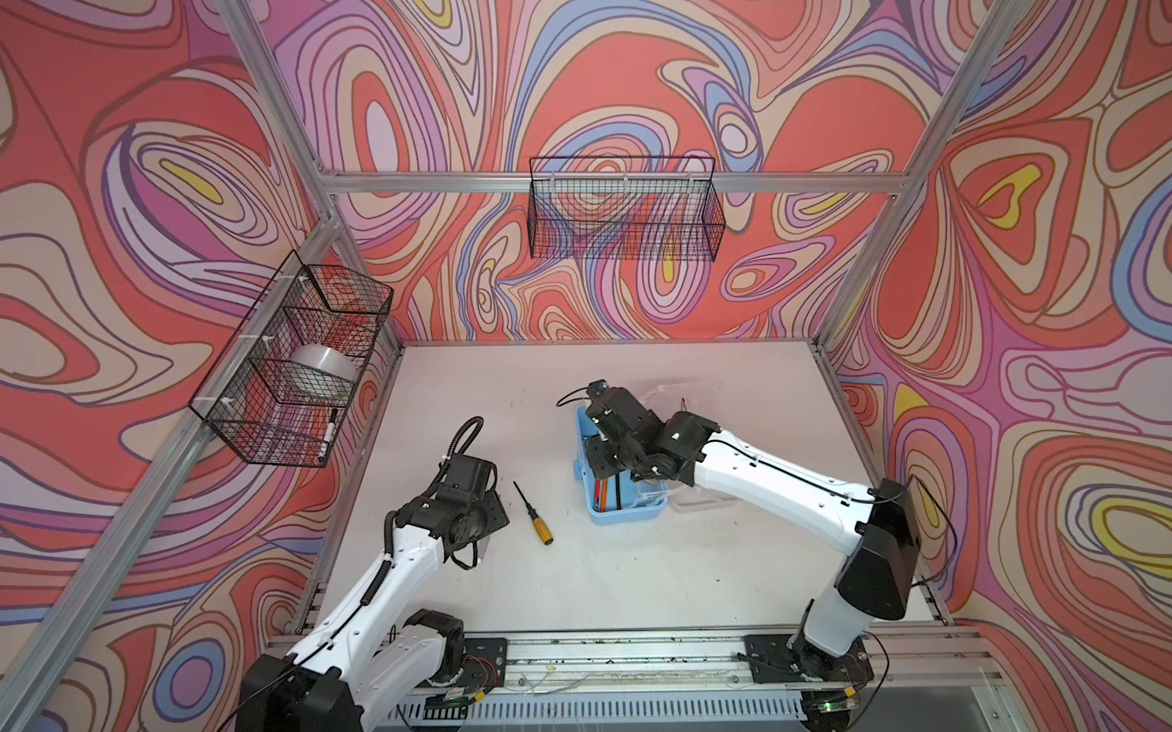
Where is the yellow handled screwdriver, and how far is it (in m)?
(544, 534), 0.881 m
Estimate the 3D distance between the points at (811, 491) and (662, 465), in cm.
16.2
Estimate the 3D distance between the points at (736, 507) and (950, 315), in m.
0.542
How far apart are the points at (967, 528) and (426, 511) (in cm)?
91.7
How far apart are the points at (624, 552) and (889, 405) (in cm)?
67.8
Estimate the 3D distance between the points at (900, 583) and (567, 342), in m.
0.968
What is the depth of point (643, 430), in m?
0.589
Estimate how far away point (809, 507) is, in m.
0.468
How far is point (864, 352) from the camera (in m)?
1.099
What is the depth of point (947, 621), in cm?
83.6
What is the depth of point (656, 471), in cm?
54.3
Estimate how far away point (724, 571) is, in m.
0.855
